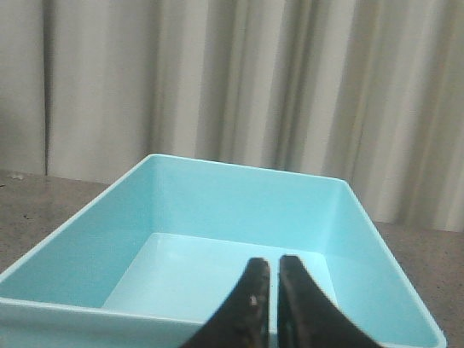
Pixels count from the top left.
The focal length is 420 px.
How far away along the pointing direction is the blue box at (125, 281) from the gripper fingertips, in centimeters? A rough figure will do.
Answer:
25 centimeters
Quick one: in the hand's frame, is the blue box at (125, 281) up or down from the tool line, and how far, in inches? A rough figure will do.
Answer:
Down by 6 inches
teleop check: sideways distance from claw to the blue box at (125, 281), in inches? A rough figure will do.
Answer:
Left by 5 inches
